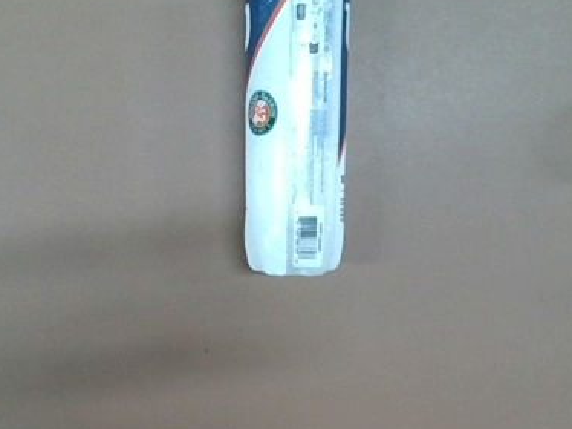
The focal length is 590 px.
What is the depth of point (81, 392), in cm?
52.7
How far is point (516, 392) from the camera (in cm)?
52.0
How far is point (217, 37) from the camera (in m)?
0.454
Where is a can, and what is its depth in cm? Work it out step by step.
Position in the image: (297, 9)
Edge pixels: (245, 117), (344, 117)
Size in the image = 344 - 245 = 99 px
True size ≈ 6.9 cm
Depth = focal length * true size / size in the image = 590 * 6.9 / 99 = 41.1 cm
